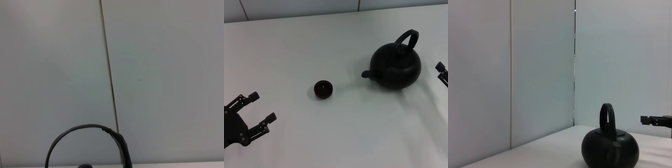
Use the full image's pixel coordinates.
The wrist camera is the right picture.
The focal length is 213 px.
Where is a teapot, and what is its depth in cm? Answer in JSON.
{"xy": [609, 151], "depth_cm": 43.6}
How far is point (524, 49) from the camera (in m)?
0.705
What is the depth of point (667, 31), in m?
0.797
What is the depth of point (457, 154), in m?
0.519
